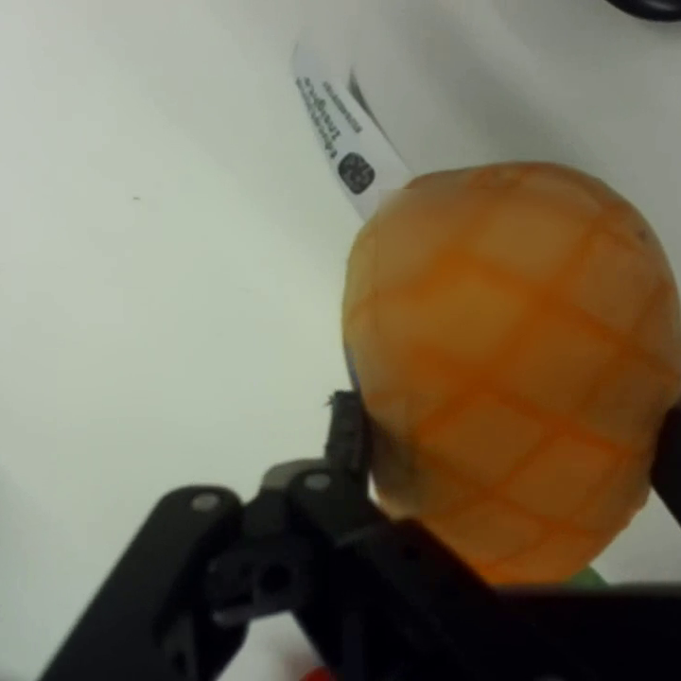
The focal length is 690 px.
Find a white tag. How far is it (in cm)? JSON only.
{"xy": [372, 173], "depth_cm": 26.6}
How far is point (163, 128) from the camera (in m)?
0.265
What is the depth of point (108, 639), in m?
0.086
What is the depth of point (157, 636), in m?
0.087
